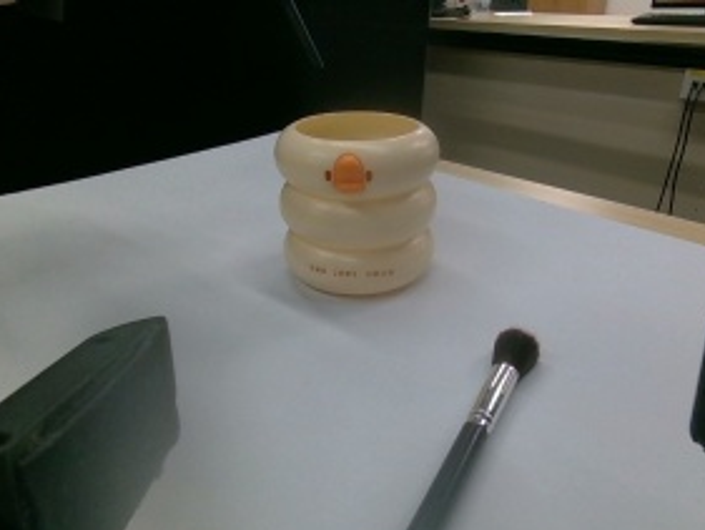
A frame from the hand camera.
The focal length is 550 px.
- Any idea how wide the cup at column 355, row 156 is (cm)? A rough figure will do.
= 10
